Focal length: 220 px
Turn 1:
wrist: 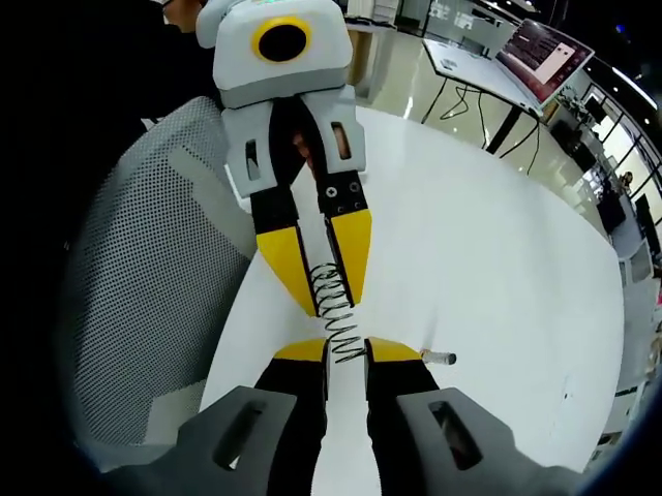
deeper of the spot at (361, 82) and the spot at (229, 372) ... the spot at (361, 82)
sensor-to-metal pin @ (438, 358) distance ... 169 mm
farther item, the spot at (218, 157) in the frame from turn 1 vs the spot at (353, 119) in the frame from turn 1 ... the spot at (218, 157) in the frame from turn 1
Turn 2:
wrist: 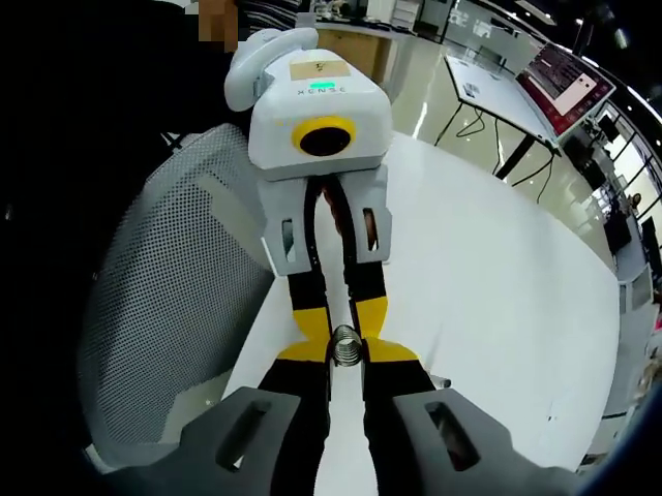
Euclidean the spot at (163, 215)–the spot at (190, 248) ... 43 mm
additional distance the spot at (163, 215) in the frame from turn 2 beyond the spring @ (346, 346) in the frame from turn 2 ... 31 mm
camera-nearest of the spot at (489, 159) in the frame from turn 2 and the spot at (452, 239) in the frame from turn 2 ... the spot at (452, 239) in the frame from turn 2
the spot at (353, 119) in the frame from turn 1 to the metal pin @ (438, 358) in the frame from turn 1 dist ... 205 mm
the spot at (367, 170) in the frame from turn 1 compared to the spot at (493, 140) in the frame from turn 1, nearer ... the spot at (367, 170) in the frame from turn 1
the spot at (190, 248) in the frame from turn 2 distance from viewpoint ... 175 mm
